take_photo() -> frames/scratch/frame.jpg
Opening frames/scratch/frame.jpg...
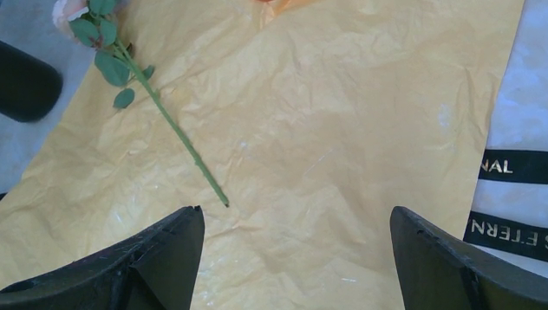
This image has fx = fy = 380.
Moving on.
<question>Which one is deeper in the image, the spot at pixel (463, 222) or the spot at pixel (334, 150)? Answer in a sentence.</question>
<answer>For the spot at pixel (334, 150) versus the spot at pixel (463, 222), the deeper object is the spot at pixel (334, 150).</answer>
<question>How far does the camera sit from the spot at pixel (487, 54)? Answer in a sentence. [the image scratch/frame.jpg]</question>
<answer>The range from the camera to the spot at pixel (487, 54) is 30.9 cm.</answer>
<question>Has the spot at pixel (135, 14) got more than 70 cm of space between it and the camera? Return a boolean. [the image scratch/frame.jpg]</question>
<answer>false</answer>
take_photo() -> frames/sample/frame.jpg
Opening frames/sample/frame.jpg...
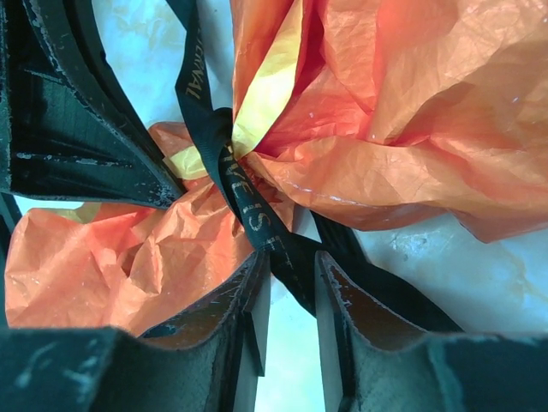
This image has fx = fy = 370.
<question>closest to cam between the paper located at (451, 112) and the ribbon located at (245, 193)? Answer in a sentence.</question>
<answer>Comparing the paper located at (451, 112) and the ribbon located at (245, 193), the smaller distance from the camera belongs to the paper.</answer>
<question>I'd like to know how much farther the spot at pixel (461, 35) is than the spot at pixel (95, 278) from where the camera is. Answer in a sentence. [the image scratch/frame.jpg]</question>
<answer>How much farther the spot at pixel (461, 35) is than the spot at pixel (95, 278) from the camera: 24.5 cm.</answer>
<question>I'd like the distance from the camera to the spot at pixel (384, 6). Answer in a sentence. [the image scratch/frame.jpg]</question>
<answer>The spot at pixel (384, 6) appears at a camera distance of 35.8 cm.</answer>
